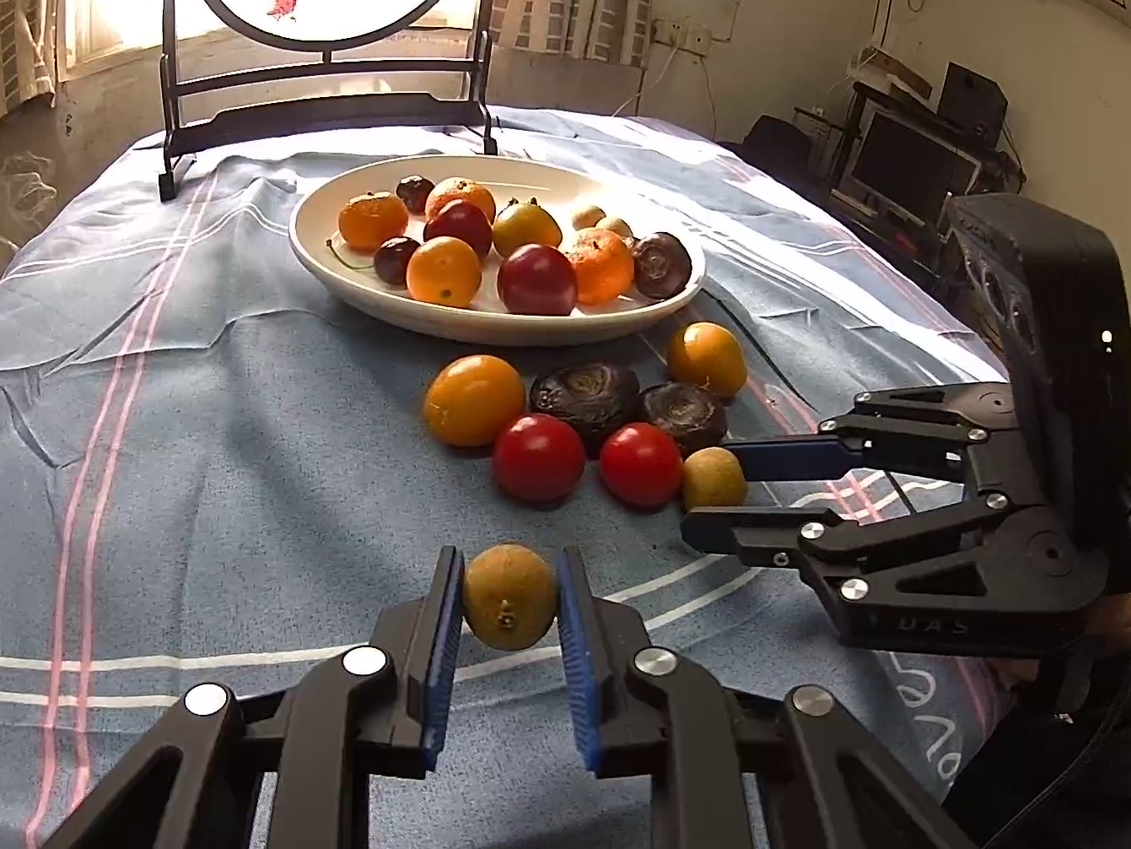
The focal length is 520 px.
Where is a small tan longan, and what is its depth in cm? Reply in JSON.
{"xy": [510, 595], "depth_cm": 10.7}
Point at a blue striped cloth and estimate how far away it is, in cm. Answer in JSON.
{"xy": [134, 422], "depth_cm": 18.9}
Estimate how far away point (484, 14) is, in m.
0.44
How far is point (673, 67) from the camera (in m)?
1.13
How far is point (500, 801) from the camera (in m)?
0.11
